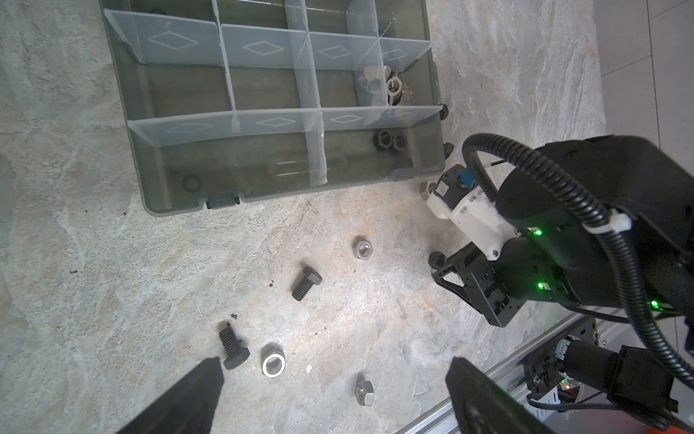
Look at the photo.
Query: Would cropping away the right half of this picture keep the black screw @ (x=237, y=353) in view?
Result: Yes.
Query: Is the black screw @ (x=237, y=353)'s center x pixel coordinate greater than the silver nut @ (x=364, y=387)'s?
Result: No.
